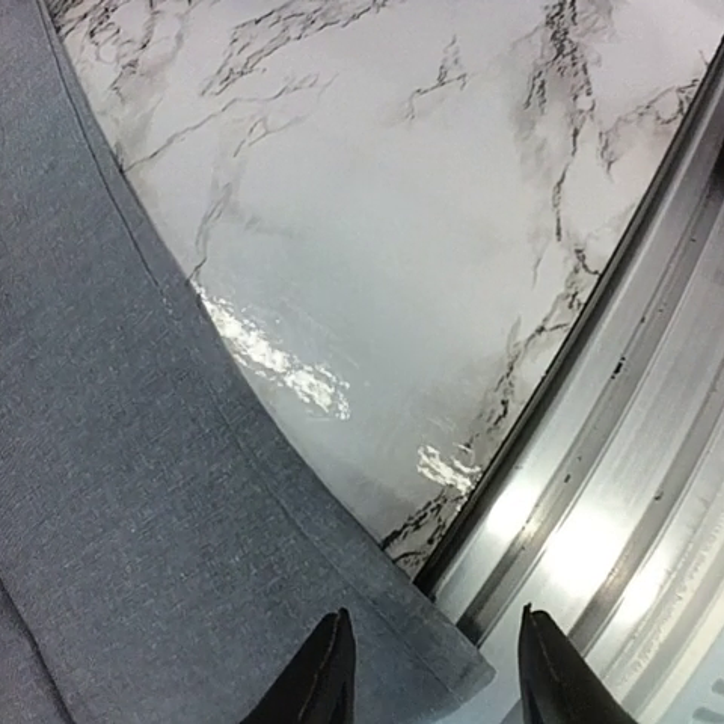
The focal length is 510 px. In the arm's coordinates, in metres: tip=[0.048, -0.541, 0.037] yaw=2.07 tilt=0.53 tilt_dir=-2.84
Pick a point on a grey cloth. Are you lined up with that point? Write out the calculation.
Grey cloth: pixel (169, 549)
Spot straight below the gripper: (426, 600)
Error right in the image ≈ -0.064 m
Error up in the image ≈ 0.013 m
Image right, in the arm's axes = (cos(yaw), sin(yaw)) = (cos(2.07), sin(2.07)) = (-0.479, 0.878)
Image up, in the arm's axes = (-sin(yaw), cos(yaw)) = (-0.878, -0.479)
Move = error right × image right + error up × image up = -0.064 × (-0.479, 0.878) + 0.013 × (-0.878, -0.479) = (0.019, -0.062) m
Goal = tip + move = (0.048, -0.541) + (0.019, -0.062) = (0.067, -0.603) m
Distance to move = √(0.019² + (-0.062)²) = 0.065 m
Lined up (within 0.02 m)? 0.065 ≥ 0.02, so no
